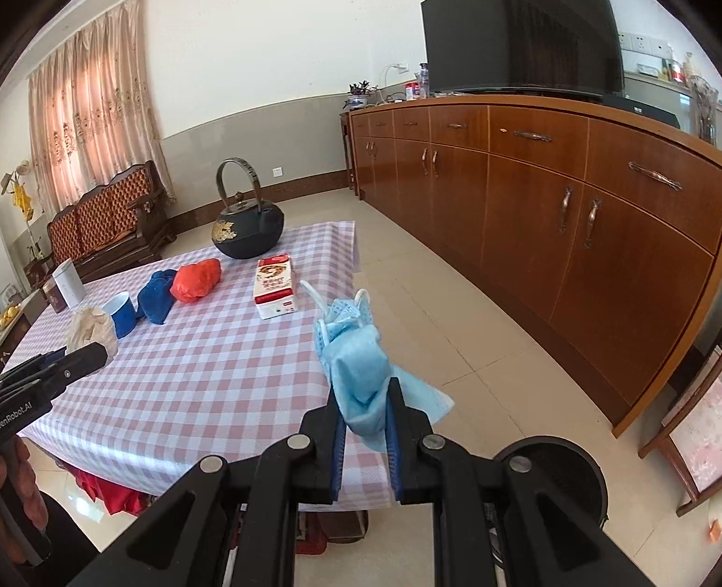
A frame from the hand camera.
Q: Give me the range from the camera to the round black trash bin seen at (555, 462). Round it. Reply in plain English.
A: The camera depth at the round black trash bin seen at (555, 462) is 14 inches.
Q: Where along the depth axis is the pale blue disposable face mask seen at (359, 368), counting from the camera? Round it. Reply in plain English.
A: The distance from the camera to the pale blue disposable face mask seen at (359, 368) is 4 inches.
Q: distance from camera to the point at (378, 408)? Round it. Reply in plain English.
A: The depth of the point at (378, 408) is 4 inches.
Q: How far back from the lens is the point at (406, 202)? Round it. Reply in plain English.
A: The z-distance from the camera to the point at (406, 202) is 61 inches.
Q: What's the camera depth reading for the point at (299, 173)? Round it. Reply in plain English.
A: Along the camera's viewing axis, the point at (299, 173) is 100 inches out.
